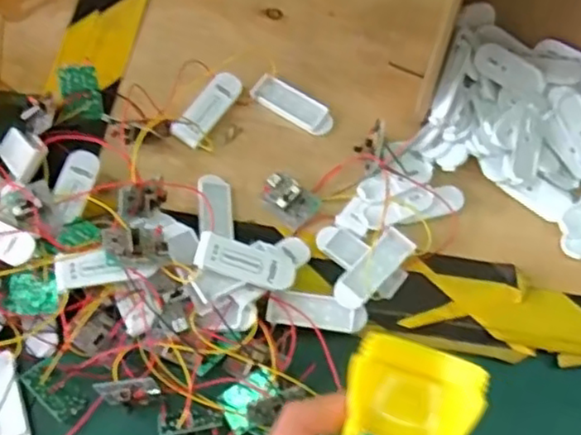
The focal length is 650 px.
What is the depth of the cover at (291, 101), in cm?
44.0
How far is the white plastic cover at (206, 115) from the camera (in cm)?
43.7
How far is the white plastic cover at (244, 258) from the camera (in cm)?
37.8
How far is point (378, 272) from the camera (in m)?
0.387
